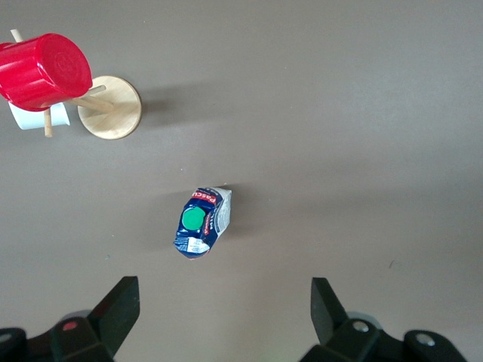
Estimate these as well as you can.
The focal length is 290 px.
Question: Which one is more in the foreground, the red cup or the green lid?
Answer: red cup

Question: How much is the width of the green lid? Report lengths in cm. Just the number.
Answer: 3.2

